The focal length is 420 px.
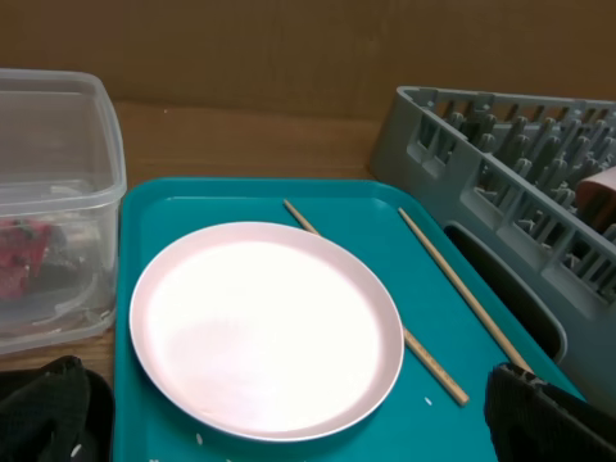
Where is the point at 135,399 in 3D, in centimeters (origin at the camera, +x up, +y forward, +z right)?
(-9.5, 22.8, -9.7)

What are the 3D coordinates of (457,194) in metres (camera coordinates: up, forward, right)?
(0.035, 0.409, 0.144)

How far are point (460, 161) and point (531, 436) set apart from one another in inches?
14.08

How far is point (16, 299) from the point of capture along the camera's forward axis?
0.771ft

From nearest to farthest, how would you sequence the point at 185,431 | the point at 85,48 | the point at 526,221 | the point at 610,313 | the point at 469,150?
the point at 185,431
the point at 610,313
the point at 526,221
the point at 469,150
the point at 85,48

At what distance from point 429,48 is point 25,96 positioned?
1.739 ft

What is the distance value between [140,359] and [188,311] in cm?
5.8

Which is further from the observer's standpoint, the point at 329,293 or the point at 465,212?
the point at 465,212

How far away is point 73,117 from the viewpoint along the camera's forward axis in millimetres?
329

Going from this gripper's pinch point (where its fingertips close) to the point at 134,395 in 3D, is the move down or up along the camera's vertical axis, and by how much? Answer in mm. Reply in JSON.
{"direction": "down", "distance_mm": 59}

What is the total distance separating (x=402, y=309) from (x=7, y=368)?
0.274 metres

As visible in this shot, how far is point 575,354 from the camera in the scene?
0.314 meters

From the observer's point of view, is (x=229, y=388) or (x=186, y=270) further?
(x=186, y=270)

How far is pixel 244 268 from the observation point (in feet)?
1.084

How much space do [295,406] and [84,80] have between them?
11.25 inches

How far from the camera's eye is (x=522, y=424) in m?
0.083

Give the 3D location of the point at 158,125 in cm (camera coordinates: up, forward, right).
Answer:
(13.1, 50.7, -18.5)

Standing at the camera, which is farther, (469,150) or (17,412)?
(469,150)

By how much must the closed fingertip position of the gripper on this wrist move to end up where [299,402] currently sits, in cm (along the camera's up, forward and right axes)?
(-7.0, 15.8, 0.0)

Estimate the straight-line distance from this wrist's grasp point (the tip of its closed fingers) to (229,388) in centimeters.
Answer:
17.2

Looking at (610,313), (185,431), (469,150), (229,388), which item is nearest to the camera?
(185,431)

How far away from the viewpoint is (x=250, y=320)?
0.964 feet

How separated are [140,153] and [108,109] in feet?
0.565

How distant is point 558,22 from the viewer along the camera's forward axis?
0.654 meters

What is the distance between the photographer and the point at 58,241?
217mm

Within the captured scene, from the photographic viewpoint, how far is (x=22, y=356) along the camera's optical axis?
0.239 metres

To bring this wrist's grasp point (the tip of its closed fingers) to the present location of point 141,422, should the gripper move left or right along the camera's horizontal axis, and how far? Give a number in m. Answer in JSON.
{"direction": "left", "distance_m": 0.086}
